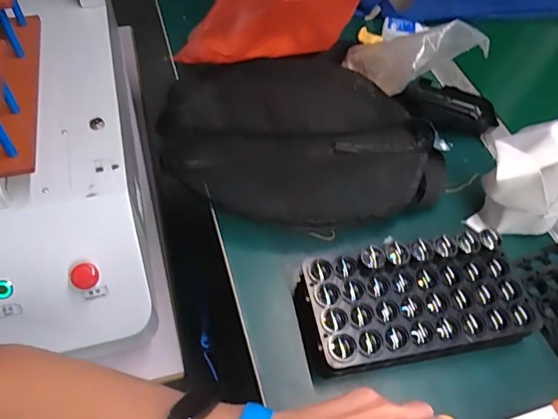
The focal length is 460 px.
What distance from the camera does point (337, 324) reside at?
0.391 m

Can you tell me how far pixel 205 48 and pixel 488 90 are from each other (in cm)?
84.1

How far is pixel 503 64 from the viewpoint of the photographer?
42.90 inches

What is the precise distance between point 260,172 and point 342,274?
5.65 inches

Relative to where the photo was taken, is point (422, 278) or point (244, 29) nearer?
point (422, 278)

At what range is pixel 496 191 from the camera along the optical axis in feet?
1.523

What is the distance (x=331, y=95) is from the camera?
21.27 inches

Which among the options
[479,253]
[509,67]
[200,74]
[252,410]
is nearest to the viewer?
[252,410]

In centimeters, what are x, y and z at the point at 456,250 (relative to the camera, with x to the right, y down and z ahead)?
(16.3, 3.8, 42.7)

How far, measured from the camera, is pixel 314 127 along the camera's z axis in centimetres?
51.2

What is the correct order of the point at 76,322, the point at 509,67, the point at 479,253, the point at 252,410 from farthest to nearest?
1. the point at 509,67
2. the point at 76,322
3. the point at 479,253
4. the point at 252,410

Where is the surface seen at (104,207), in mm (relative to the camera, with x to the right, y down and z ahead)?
(-195, -2, 510)

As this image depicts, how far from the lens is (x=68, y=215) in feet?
1.646

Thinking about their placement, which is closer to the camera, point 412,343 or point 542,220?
point 412,343

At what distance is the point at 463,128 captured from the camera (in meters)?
0.574

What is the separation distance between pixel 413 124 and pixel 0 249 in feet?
1.558

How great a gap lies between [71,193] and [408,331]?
0.382m

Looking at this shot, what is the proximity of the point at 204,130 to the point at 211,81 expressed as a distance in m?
0.076

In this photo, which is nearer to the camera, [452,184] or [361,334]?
[361,334]

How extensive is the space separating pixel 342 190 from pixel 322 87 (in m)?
0.139

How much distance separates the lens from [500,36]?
3.425 feet

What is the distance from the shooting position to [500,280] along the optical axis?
0.428m

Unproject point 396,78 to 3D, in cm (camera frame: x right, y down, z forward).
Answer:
(14.4, -16.1, 56.6)
